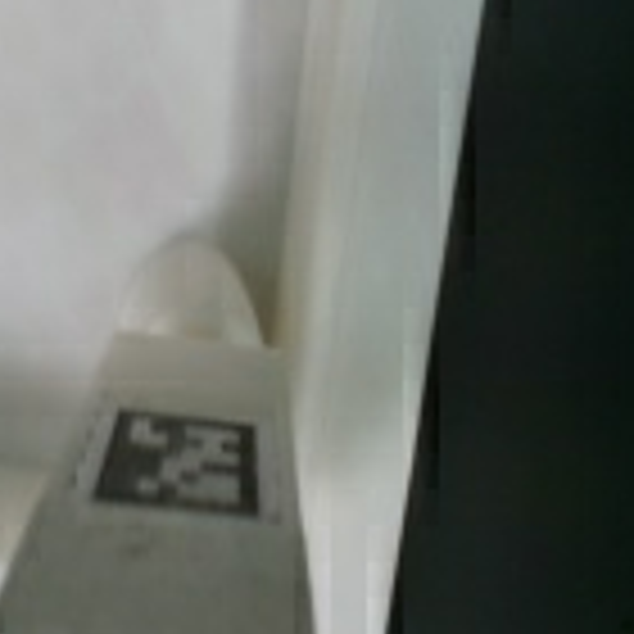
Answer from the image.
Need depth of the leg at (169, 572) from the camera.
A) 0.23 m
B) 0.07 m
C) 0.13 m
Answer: B
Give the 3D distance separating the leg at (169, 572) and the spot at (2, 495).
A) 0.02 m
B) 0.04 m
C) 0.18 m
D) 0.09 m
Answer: D
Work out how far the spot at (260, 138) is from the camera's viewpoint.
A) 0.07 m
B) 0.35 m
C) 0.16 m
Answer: C
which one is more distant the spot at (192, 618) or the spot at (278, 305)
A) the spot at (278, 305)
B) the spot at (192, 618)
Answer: A
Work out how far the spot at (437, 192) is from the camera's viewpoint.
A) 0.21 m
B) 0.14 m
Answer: B
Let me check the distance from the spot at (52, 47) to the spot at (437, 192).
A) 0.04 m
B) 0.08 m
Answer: B
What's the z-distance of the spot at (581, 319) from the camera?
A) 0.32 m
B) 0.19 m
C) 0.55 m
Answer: B
